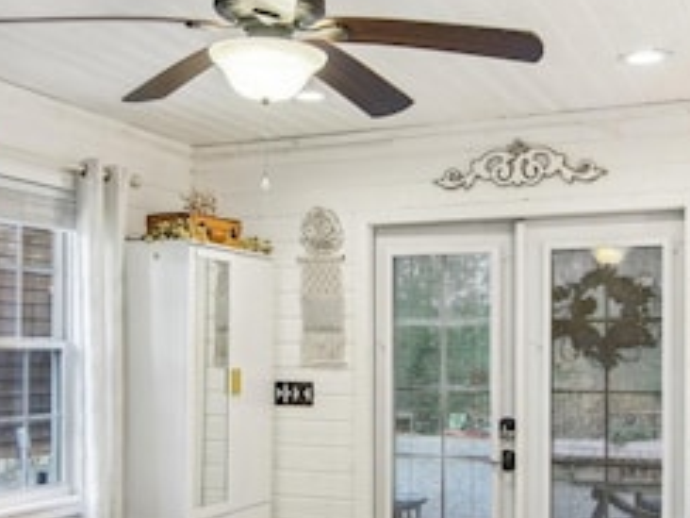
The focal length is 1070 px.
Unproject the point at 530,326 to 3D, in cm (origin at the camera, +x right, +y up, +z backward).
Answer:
(88, -32, -510)

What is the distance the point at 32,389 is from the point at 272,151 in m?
1.79

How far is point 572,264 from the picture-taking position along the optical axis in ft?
16.6

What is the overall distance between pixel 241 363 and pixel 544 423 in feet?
4.84

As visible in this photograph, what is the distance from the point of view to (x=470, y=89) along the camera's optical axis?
4.51m

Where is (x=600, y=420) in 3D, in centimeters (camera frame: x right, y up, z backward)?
(119, -75, -498)

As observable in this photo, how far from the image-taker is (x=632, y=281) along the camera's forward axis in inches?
195

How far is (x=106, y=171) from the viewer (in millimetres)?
4825

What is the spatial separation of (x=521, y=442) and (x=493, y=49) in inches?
115

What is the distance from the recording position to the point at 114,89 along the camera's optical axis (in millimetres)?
4420

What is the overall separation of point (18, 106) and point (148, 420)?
4.95ft

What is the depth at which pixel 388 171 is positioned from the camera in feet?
17.6

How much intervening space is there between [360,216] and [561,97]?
122cm

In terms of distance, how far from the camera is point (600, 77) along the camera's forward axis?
436cm

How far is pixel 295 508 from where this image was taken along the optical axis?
17.9ft

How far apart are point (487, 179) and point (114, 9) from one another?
2.26 metres

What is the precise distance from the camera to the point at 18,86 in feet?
14.4

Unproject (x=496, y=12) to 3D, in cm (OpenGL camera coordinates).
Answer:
(49, 79, -347)
